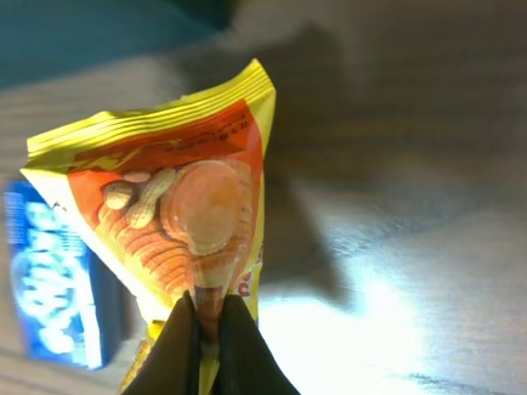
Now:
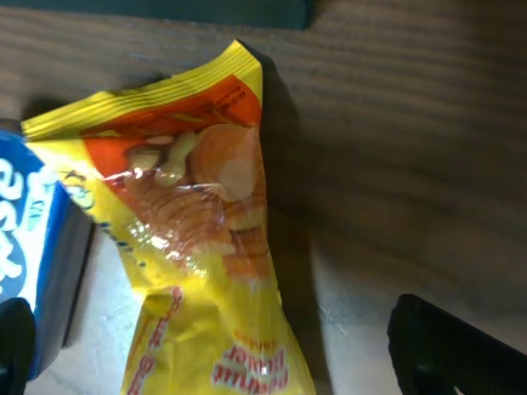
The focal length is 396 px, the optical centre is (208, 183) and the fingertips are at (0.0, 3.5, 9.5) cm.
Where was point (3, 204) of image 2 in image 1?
[42, 235]
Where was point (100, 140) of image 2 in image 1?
[81, 172]
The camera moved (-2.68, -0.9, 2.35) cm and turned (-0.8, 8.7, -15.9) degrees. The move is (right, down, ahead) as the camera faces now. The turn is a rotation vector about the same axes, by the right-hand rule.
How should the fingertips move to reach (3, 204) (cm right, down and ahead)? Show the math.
Same point in image 1: (42, 235)
Lens distortion: small
Without the rotation = (42, 235) rotated by (0.8, -8.7, 15.9) degrees = (-41, 173)
Disparity in x = -41 - 3 = -44 px
Pixels from centre = -41 - 208 = -249 px
Depth = (focal length × move right - pixels from centre × move ahead) / disparity = (396 × (-2.68) - (-249) × 2.35) / (-44) = (-1061.28 - (-585.15)) / (-44) = -476.13 / (-44) = 10.8 cm
Right of the camera = (x - centre x) × depth / focal length = (3 - 208) × 10.8 / 396 = -5.6 cm
Down from the camera = (y - centre y) × depth / focal length = (204 - 183) × 10.8 / 396 = 0.6 cm
Offset = (right, down, depth) - fingertips = (-5.6, 0.6, 10.8) - (0.0, 3.5, 9.5) = (-5.6, -2.9, 1.3) cm
Would the fingertips close on that exact spot? no
